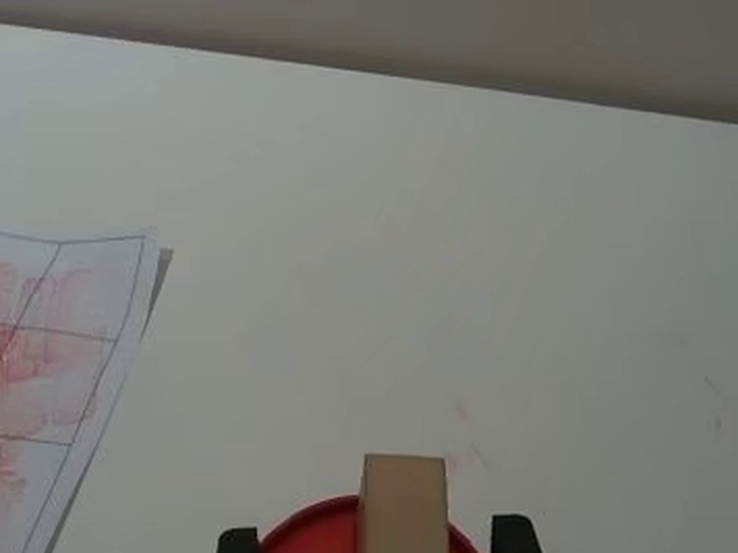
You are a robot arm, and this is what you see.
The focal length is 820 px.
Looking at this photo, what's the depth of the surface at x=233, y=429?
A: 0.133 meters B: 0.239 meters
B: 0.239 meters
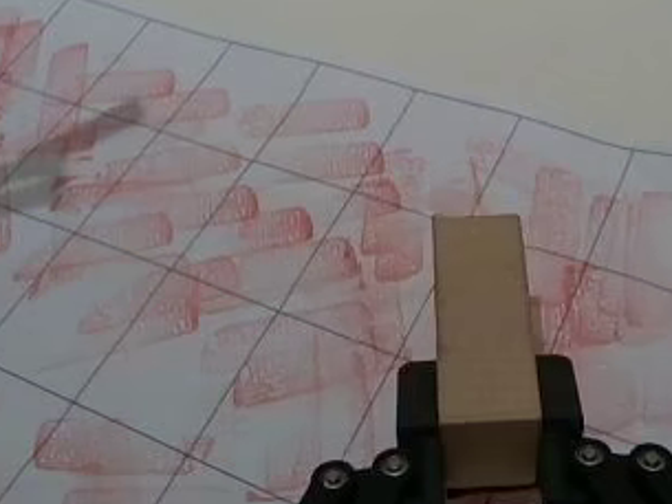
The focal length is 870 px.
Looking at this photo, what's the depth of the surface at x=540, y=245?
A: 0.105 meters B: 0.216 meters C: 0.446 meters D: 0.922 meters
B: 0.216 meters
